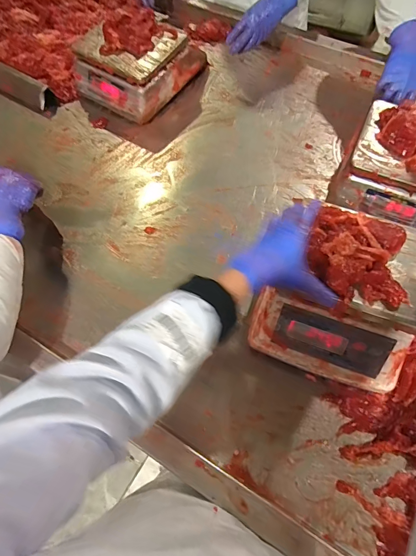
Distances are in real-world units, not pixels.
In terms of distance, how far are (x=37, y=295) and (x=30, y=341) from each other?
0.090m

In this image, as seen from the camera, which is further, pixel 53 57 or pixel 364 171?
pixel 53 57

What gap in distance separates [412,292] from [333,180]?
355 millimetres

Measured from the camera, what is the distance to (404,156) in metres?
0.655

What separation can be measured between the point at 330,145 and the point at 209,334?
0.643 metres

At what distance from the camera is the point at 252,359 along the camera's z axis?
62.0cm

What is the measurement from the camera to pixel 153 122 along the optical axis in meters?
0.880

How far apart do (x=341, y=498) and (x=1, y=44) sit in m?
1.254

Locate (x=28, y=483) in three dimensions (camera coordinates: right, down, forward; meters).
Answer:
(-0.111, 0.127, 0.223)

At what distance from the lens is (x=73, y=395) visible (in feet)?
0.924

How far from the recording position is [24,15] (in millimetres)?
998

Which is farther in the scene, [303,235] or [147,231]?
[147,231]

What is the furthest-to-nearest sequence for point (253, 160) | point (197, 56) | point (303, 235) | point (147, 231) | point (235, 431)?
point (197, 56) > point (253, 160) > point (147, 231) > point (235, 431) > point (303, 235)

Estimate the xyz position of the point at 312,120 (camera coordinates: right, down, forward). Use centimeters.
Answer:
(24.8, -37.4, 86.1)

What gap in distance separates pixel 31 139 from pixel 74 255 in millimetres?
353

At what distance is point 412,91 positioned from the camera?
2.513ft

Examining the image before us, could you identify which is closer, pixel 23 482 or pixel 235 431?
pixel 23 482

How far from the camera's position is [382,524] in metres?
0.496

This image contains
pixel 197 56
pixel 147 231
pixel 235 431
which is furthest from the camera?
pixel 197 56

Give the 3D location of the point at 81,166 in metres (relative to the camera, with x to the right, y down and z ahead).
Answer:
(-0.285, -0.251, 0.812)

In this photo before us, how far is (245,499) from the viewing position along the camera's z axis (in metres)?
0.486

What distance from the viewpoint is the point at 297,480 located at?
0.522 meters

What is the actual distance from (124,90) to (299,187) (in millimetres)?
459
